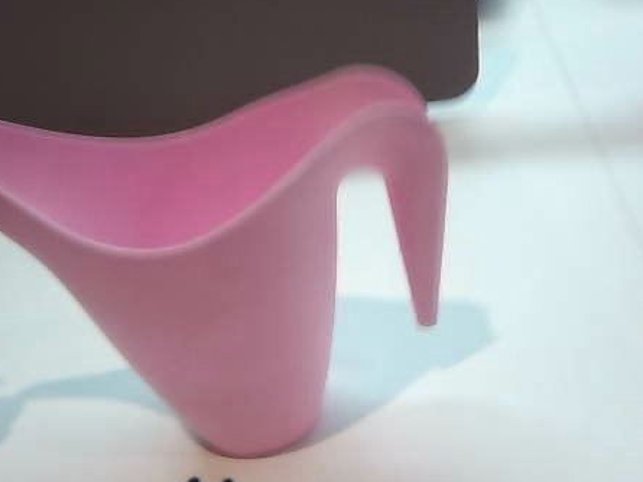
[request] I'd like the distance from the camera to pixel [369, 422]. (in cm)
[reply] 42.1cm.
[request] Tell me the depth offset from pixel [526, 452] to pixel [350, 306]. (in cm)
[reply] 13.0cm.
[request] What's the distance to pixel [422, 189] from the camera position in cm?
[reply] 33.3cm.
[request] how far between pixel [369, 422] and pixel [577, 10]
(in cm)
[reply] 74.0cm.
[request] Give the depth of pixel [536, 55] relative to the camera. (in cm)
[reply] 83.6cm.
